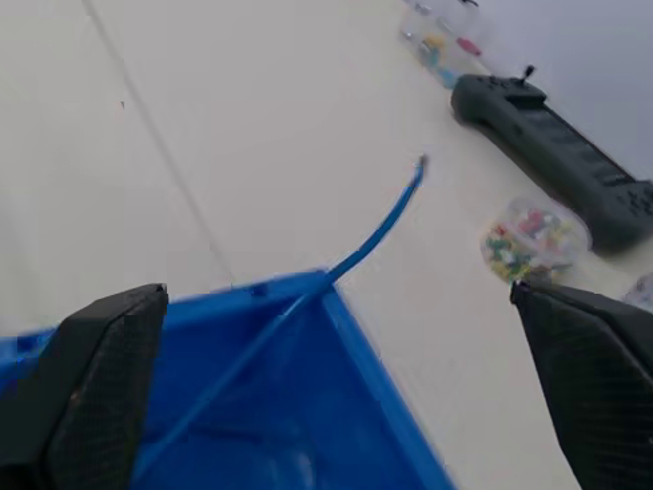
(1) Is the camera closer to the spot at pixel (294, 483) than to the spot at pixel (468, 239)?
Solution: Yes.
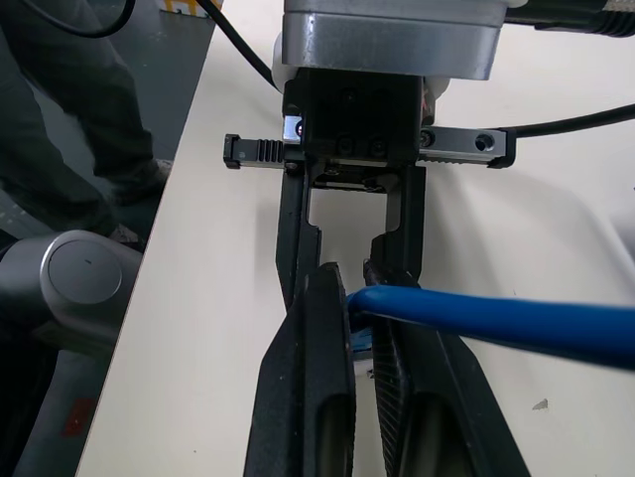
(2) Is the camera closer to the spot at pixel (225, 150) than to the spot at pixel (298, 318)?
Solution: No.
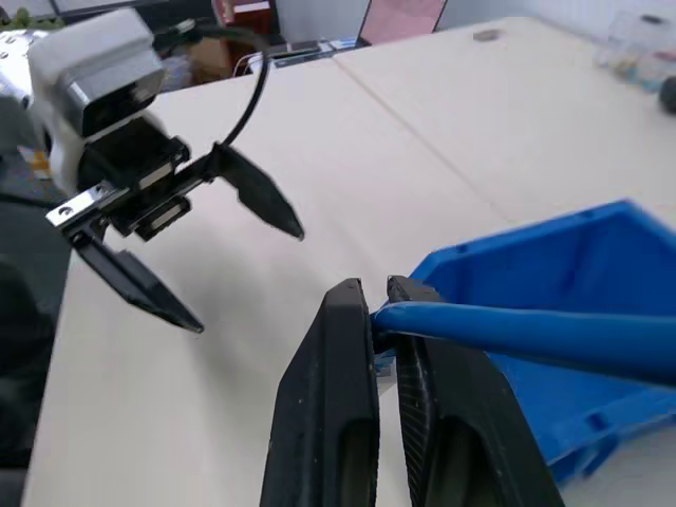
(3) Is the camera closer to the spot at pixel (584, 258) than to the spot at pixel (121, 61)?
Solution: No.
